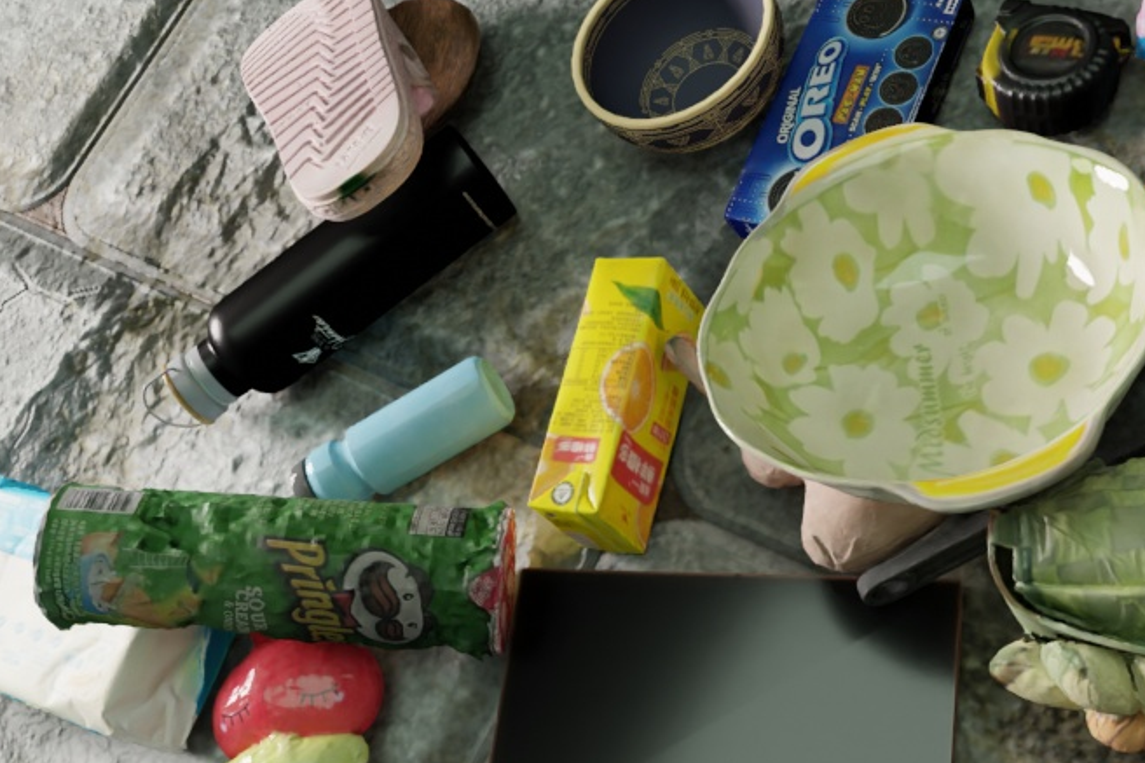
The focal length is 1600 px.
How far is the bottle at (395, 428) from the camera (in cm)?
83.5
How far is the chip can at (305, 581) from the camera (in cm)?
76.2
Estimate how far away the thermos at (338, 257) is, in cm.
88.8
